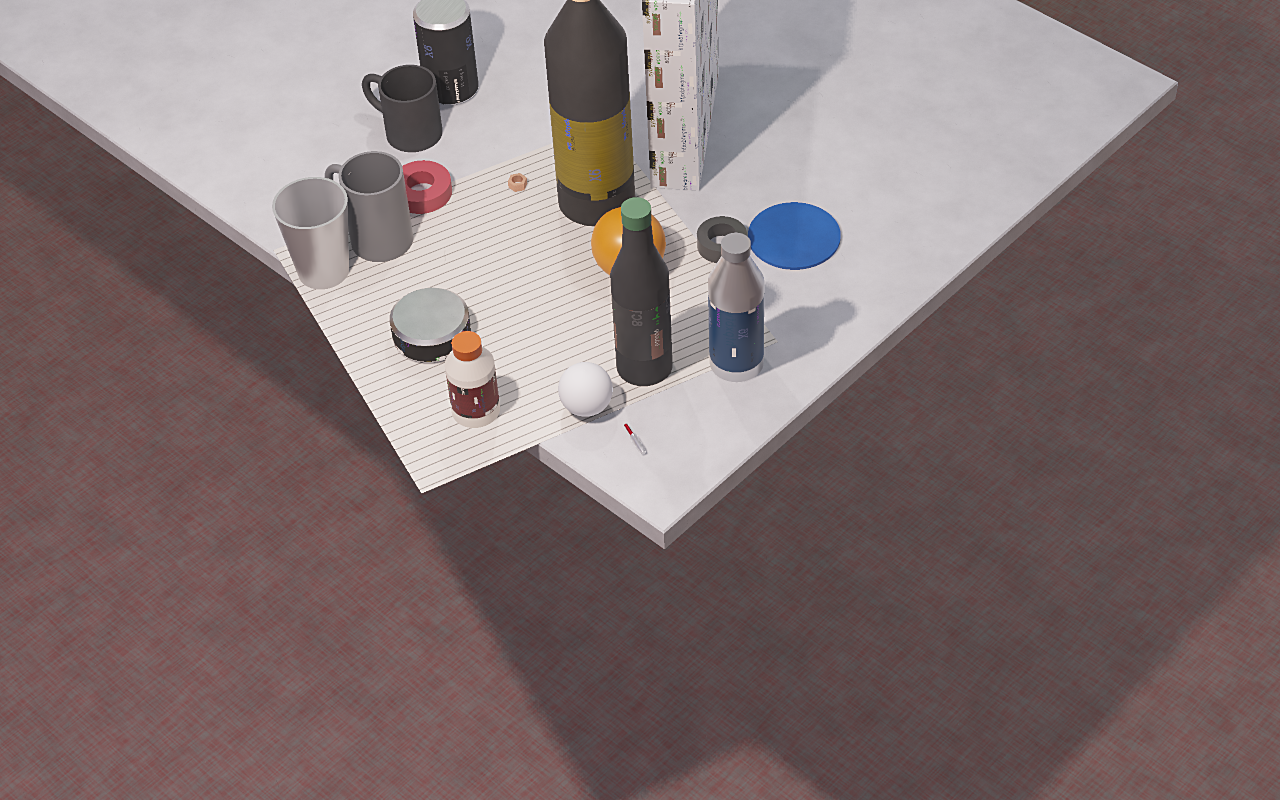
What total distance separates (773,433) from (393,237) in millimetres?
490

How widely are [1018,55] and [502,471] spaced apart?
3.528 ft

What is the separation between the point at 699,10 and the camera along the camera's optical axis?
243.0 centimetres

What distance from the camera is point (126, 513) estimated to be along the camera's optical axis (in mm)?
3358

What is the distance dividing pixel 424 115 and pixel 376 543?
2.927ft

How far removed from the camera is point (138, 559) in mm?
3300

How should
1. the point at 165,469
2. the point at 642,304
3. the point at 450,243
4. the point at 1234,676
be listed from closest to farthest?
the point at 642,304 → the point at 450,243 → the point at 1234,676 → the point at 165,469

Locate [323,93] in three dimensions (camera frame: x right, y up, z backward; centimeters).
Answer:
(-37.9, 36.7, -271.3)

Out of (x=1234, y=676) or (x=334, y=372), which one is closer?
(x=1234, y=676)

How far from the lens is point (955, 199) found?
2552 millimetres

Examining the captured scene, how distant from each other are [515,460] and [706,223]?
0.96 m

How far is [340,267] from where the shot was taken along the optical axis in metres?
2.48

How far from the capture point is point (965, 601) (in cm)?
319.5

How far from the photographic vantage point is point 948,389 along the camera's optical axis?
3.46 meters

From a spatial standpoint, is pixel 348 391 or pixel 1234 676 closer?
pixel 1234 676

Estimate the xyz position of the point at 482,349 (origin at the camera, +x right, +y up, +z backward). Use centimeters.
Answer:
(-16.0, 5.1, -230.5)

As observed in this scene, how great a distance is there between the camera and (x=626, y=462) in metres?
2.32
